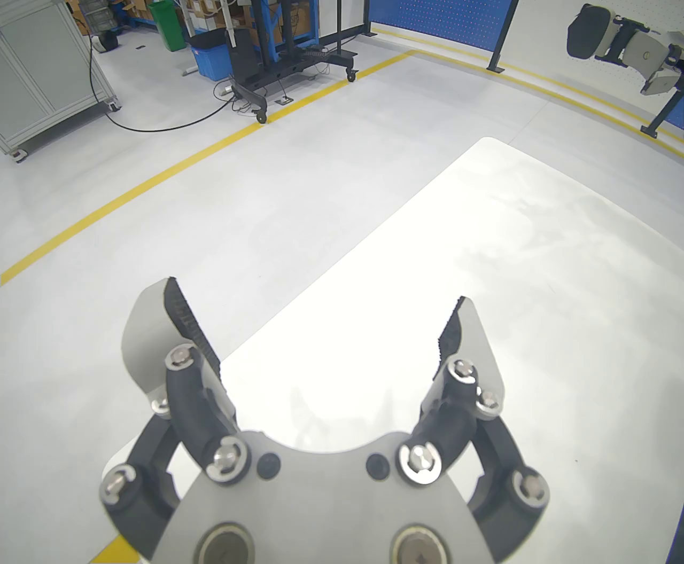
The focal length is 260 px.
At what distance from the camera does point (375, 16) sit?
271.8 cm

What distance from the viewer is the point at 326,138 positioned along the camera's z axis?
1730 mm

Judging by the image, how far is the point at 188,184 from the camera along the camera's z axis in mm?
1511

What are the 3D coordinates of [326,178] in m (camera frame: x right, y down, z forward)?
(-0.002, -0.635, 1.505)

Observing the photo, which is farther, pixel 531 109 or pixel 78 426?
pixel 531 109

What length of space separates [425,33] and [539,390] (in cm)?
360.9

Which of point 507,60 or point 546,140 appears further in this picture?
point 507,60

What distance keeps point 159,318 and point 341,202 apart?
54.68 inches

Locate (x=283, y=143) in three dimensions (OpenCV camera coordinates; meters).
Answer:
(-0.295, -0.963, 1.710)

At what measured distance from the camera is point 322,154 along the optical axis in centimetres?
162.9

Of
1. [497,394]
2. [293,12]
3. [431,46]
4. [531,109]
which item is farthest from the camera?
[431,46]

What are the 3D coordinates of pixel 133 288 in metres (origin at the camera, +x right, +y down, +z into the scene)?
(-0.874, 0.011, 1.128)

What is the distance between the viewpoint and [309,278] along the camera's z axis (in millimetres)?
1145

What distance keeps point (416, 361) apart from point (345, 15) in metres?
3.84

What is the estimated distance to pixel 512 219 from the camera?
493mm

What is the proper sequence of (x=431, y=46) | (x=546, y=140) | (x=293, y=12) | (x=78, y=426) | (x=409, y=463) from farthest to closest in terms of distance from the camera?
(x=431, y=46) → (x=293, y=12) → (x=546, y=140) → (x=78, y=426) → (x=409, y=463)

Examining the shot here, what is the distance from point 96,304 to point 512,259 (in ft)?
4.95

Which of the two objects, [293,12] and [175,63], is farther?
[175,63]

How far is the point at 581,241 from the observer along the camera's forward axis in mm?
466

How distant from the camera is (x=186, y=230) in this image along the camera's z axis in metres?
1.31

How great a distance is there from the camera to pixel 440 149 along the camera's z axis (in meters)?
1.63

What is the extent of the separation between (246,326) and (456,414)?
103.2 centimetres

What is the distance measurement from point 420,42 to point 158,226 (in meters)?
3.30
